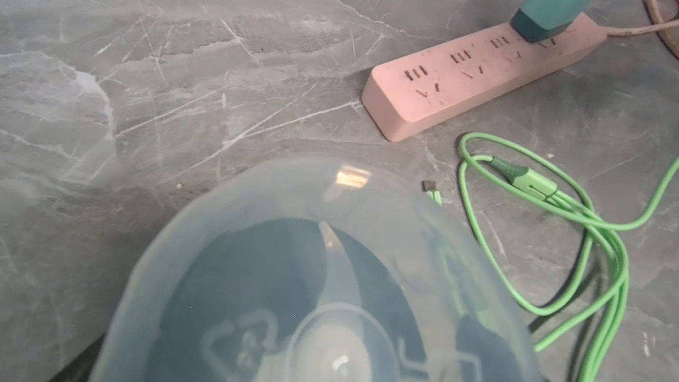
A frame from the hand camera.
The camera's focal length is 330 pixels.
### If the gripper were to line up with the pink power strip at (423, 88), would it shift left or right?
right

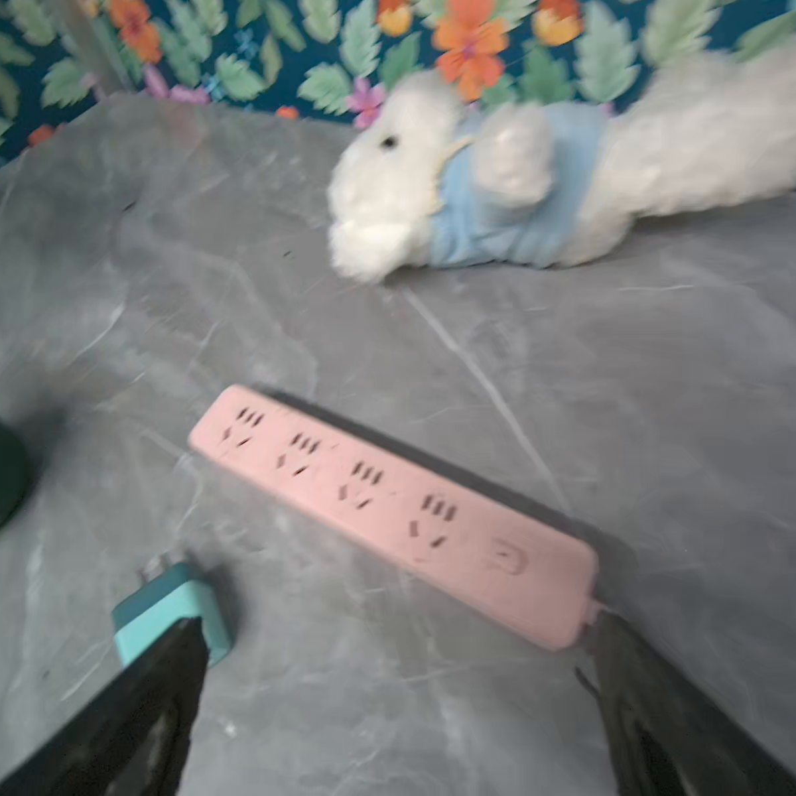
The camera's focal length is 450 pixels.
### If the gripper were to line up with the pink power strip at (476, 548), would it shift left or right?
right

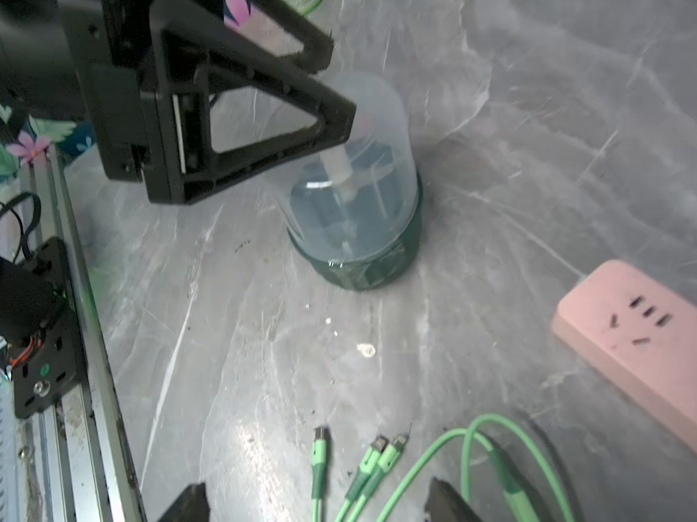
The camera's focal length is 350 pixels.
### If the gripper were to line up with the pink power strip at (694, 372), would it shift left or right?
right

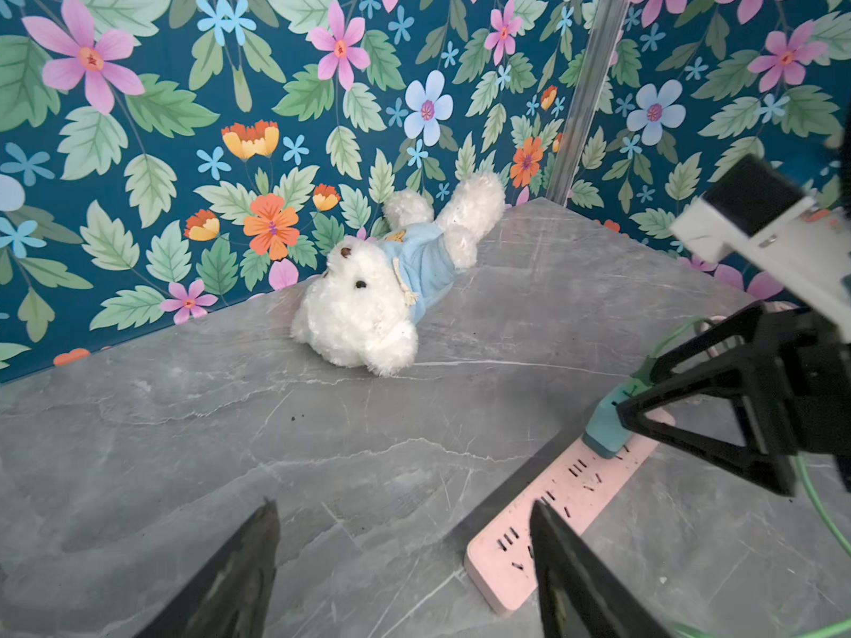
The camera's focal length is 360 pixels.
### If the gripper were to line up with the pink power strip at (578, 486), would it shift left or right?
right

